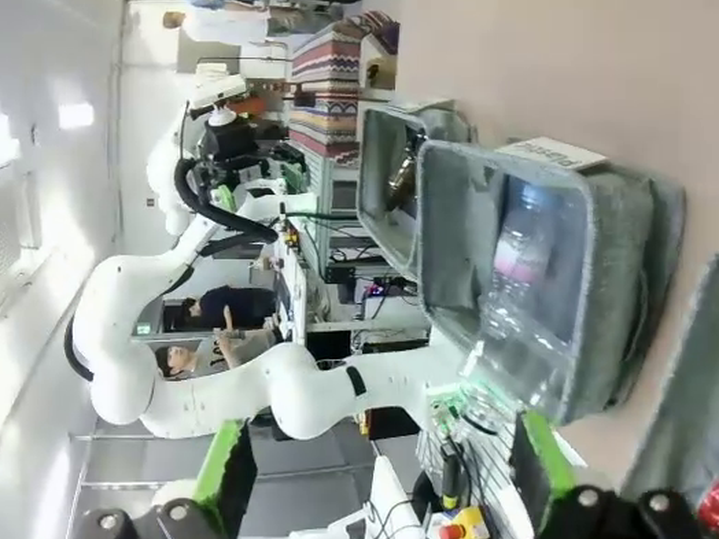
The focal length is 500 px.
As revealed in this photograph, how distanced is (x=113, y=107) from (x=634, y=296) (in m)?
5.26

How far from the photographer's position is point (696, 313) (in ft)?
0.81

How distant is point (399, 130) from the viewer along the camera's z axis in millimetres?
838

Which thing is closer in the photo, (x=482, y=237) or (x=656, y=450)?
(x=656, y=450)

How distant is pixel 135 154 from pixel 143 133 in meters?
0.24

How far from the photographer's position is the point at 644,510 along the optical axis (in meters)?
0.09

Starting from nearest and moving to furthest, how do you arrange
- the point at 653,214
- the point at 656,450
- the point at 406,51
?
the point at 656,450, the point at 653,214, the point at 406,51

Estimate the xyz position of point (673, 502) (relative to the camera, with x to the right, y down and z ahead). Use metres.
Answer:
(0.072, 0.053, 0.089)

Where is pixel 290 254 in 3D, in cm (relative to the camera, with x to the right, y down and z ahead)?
(-38.2, -8.4, 271.8)

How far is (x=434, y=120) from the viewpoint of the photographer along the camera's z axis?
671mm

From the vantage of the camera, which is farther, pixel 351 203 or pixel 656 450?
pixel 351 203

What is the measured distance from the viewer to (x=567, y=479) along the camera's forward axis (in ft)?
0.34

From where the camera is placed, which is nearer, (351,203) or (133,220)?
(351,203)

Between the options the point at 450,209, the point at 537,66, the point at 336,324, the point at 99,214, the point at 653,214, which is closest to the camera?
the point at 653,214

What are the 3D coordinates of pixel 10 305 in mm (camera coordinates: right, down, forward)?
(-2082, 197, 2444)

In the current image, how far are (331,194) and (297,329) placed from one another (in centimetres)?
76.8

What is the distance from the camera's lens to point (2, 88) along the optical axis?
2241 millimetres

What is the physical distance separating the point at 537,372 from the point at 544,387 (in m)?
0.03

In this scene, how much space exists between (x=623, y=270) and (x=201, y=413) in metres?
0.77

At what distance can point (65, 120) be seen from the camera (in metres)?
3.33

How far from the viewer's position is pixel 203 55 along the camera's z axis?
4.62 m

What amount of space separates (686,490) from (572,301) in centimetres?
22.3

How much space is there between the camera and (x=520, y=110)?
556 mm
